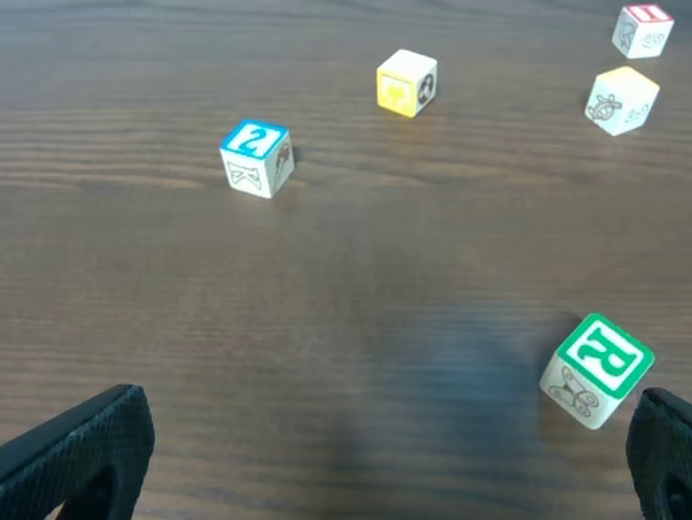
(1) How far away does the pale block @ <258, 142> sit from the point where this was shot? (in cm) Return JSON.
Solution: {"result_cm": 28.9}
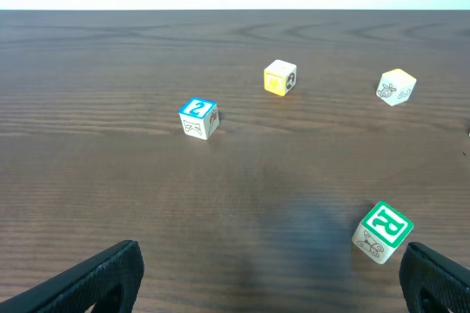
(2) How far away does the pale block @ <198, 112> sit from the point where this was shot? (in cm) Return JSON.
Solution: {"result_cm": 28.7}
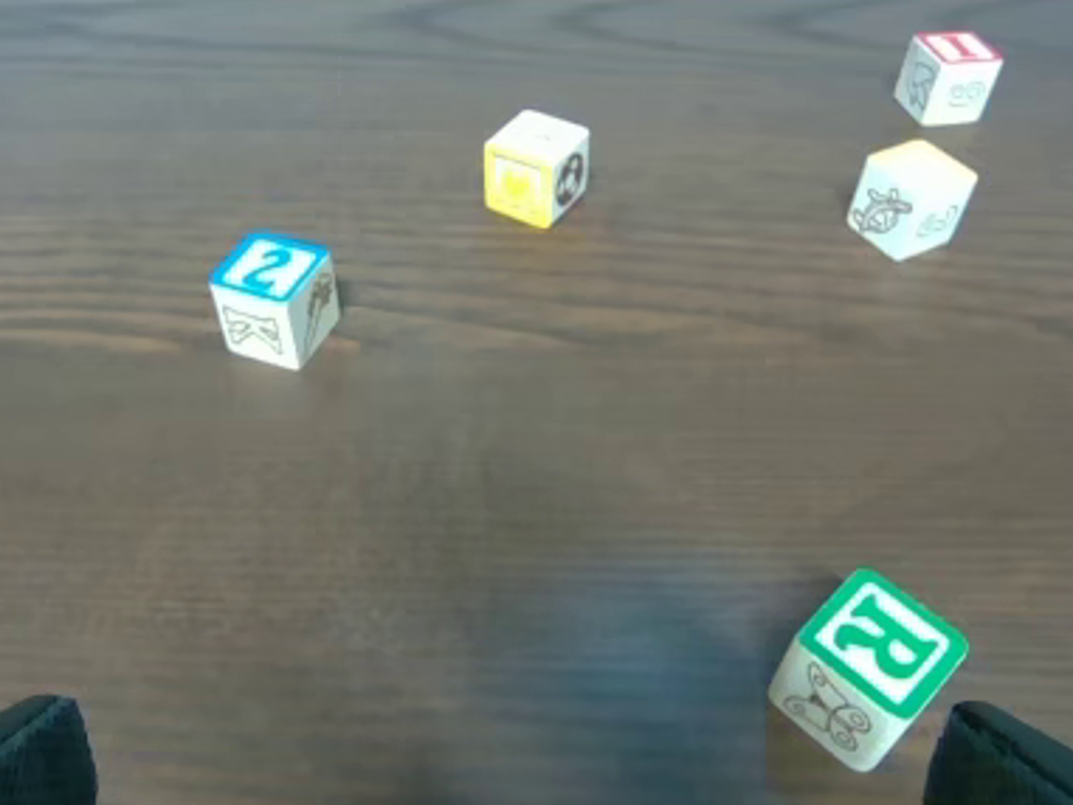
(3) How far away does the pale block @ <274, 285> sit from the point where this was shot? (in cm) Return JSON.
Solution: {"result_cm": 28.6}
